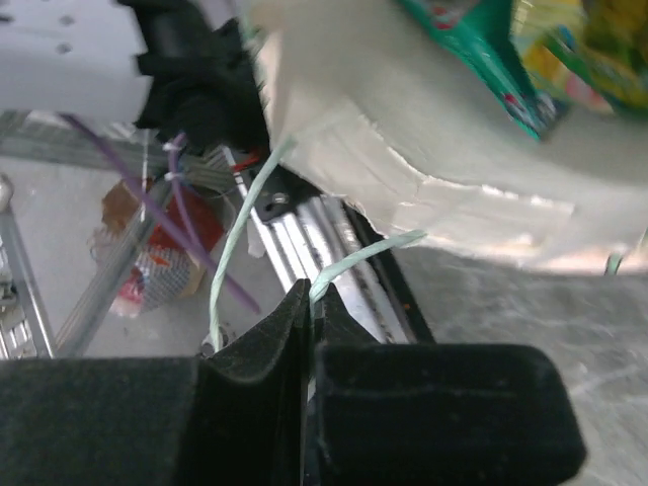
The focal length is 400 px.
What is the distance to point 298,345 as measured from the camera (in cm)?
8.5

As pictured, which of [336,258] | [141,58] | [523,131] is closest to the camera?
[523,131]

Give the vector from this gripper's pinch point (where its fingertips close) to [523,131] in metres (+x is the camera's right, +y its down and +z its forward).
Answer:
(0.103, -0.074, 0.057)

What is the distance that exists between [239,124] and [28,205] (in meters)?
0.500

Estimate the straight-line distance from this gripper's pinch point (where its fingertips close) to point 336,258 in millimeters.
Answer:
209

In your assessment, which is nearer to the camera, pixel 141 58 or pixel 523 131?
pixel 523 131

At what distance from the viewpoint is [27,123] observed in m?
0.569

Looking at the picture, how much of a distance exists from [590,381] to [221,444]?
32.2cm

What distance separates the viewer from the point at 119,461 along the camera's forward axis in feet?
0.094

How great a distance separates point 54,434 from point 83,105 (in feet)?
0.877

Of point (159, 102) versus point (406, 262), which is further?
point (406, 262)

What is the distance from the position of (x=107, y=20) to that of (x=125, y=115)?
55mm

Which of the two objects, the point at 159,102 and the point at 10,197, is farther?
the point at 10,197

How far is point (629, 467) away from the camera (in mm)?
273

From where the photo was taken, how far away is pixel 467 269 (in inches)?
12.38

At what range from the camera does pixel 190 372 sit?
0.033m

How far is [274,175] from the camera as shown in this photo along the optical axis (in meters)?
0.374

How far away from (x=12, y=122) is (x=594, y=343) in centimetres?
73.9

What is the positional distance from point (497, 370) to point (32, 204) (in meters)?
0.768

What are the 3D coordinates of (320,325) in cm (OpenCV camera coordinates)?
(-0.3, 2.1, 9.8)

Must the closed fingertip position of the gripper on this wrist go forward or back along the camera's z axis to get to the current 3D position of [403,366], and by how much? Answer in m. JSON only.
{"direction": "back", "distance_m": 0.116}

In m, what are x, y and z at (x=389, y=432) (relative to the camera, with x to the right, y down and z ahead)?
(0.004, 0.014, 0.030)

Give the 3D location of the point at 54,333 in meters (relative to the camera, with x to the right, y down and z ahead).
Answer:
(-0.403, 0.136, 0.572)

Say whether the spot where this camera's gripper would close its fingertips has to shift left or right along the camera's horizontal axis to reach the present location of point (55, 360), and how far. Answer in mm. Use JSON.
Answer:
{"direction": "left", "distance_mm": 21}

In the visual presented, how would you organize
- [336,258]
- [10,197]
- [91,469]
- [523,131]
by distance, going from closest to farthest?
[91,469] → [523,131] → [336,258] → [10,197]

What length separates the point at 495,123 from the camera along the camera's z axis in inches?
8.23

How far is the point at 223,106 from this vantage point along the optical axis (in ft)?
0.945
